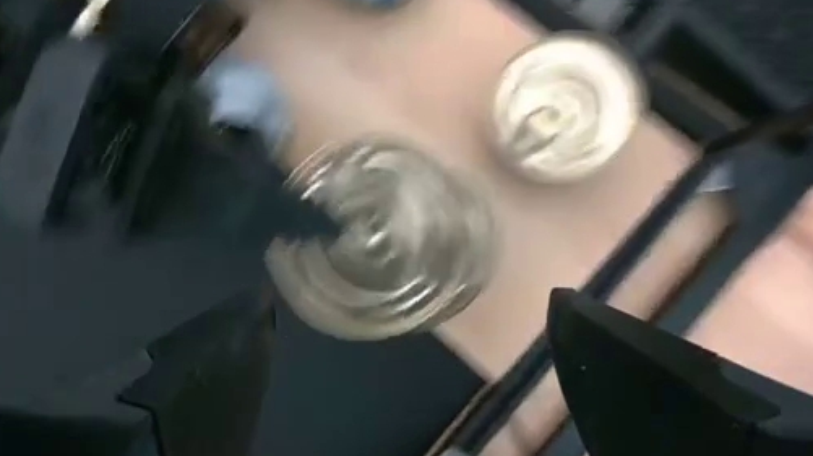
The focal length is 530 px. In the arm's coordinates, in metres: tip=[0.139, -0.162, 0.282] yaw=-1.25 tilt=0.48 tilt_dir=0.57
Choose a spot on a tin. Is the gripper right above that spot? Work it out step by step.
Tin: at (568, 109)
Where the gripper would land: (432, 279)
Gap right in the image ~ 0.081 m
Gap up in the image ~ 0.100 m
Image right, in the arm's axes = (cos(yaw), sin(yaw)) = (cos(-1.25), sin(-1.25)) = (0.315, -0.949)
Image up, in the arm's axes = (-sin(yaw), cos(yaw)) = (0.949, 0.315)
Move = gap right * image right + gap up * image up = 0.081 * (0.315, -0.949) + 0.100 * (0.949, 0.315) = (0.120, -0.045) m
Target = tip + move = (0.139, -0.162) + (0.120, -0.045) = (0.259, -0.207) m
Distance to move = sqrt(0.120**2 + (-0.045)**2) = 0.128 m
Lined up (within 0.02 m)? 0.128 >= 0.02, so no
